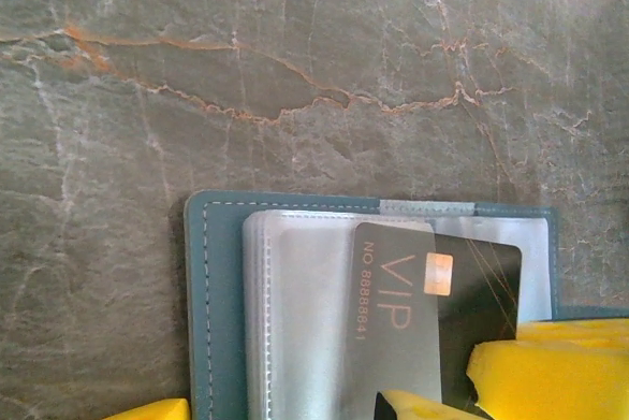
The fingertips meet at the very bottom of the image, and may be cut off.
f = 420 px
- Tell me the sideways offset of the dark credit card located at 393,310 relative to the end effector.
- Right by 2.8 centimeters.
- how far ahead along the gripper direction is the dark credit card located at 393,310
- 2.3 centimeters.
